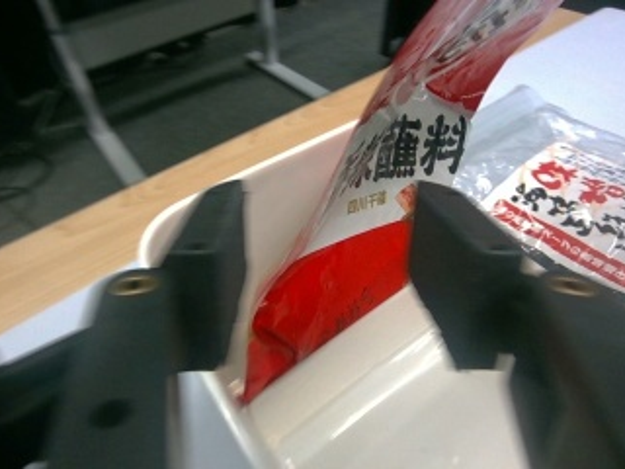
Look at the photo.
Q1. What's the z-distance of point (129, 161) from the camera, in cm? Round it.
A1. approximately 137 centimetres

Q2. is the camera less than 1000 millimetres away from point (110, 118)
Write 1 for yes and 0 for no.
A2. 0

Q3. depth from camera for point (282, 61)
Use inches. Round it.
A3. approximately 72 inches

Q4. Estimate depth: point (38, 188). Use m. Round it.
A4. approximately 1.32 metres

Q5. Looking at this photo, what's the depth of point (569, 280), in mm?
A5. approximately 75 millimetres

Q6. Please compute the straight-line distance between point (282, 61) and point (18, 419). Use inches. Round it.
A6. approximately 76 inches

